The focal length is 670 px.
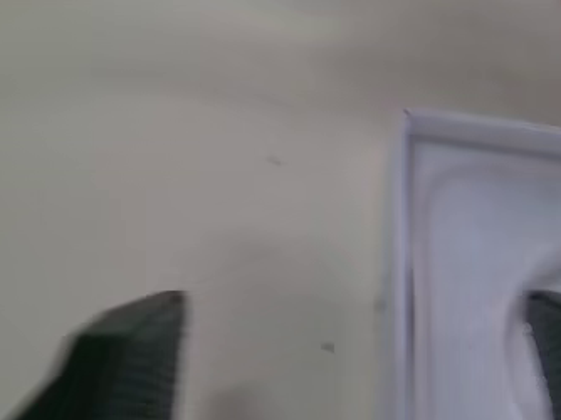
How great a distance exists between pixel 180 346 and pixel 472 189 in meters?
0.078

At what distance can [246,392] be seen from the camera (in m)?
0.119

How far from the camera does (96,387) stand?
70mm

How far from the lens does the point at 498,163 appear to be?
0.150 meters

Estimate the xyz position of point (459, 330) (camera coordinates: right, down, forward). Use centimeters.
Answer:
(3.5, 2.3, 12.7)

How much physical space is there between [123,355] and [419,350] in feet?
0.220

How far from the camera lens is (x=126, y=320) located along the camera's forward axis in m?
0.085

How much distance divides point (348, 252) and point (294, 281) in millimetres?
13

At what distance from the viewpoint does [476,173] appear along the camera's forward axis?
14.8cm

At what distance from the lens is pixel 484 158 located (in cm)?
15.1

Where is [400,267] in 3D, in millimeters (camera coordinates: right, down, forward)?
(25, 12, 135)

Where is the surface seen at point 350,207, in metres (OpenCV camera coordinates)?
(0.015, 0.000, 0.144)

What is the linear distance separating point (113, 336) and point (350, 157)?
0.283 ft

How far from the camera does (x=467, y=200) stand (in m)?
0.145

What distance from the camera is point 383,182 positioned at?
0.485 feet

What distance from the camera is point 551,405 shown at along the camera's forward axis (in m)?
0.090

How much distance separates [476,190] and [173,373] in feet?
0.275
